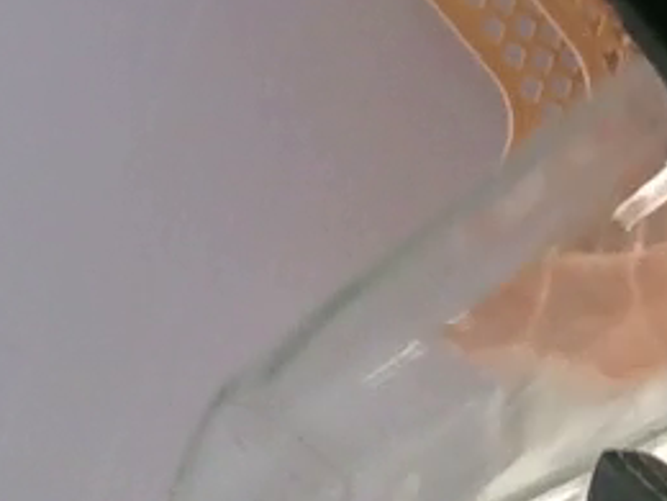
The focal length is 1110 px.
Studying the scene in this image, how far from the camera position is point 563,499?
0.658 metres

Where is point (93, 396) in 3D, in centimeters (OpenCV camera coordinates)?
(-14.2, 8.7, 65.3)

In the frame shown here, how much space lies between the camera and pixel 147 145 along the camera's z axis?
687 millimetres

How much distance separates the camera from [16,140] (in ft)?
2.135

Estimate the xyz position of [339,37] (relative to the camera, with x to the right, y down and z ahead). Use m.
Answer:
(0.004, -0.141, 0.757)

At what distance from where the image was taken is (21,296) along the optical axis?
0.641 metres

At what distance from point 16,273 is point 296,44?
0.238 metres

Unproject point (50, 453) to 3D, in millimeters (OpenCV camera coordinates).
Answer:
(-165, 118, 638)

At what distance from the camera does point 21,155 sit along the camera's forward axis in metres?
0.651

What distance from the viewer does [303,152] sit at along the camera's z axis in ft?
2.413

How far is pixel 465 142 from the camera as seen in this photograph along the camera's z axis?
2.609ft

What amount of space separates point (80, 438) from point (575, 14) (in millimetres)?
380

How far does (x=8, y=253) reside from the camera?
64.1 cm

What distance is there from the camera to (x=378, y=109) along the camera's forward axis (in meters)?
0.765
